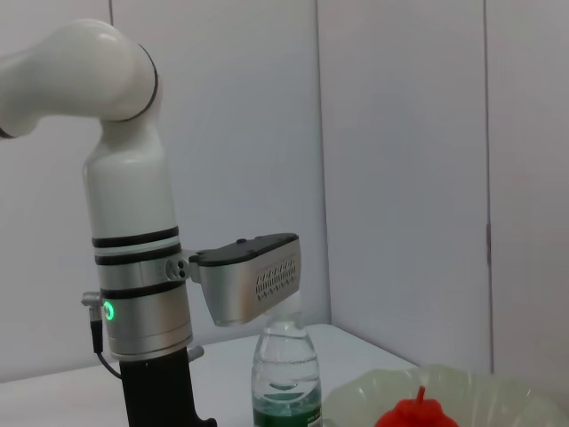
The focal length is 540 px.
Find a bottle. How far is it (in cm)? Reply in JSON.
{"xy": [285, 377], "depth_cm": 43.7}
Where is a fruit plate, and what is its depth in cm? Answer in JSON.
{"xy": [476, 400], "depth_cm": 56.3}
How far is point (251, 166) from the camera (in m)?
0.930
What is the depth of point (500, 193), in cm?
60.7
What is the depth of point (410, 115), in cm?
74.3
